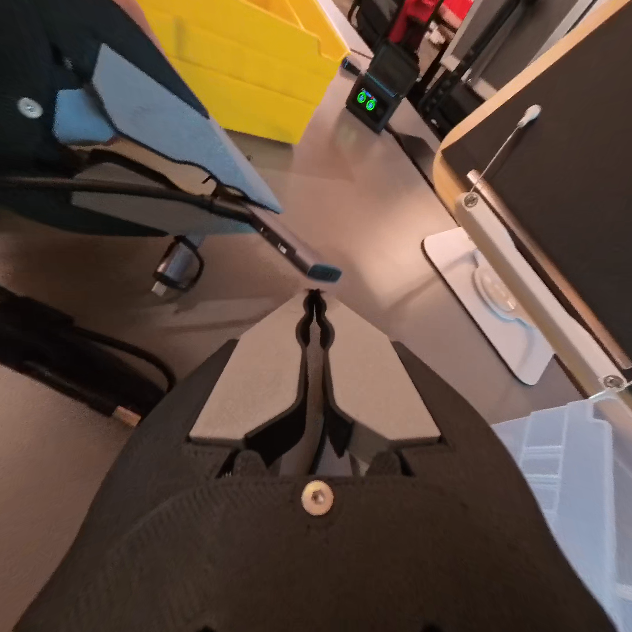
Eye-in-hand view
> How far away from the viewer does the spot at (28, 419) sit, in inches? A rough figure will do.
5 inches
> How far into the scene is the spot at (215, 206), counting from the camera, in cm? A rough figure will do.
14 centimeters
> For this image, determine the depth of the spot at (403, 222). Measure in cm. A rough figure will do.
36 centimeters
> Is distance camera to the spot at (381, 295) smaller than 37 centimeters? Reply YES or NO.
YES
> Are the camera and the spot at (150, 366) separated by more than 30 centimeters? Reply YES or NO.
NO
